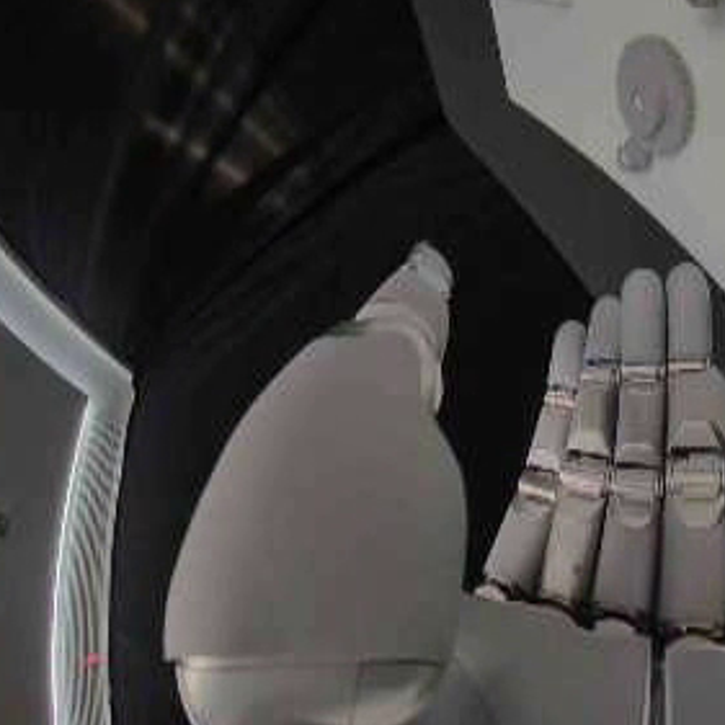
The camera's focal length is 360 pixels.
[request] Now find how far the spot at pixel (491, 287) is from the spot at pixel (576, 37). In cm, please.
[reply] about 72.8 cm
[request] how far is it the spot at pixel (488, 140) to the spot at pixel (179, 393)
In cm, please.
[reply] about 129.3 cm
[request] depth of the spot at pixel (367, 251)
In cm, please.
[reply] about 114.6 cm
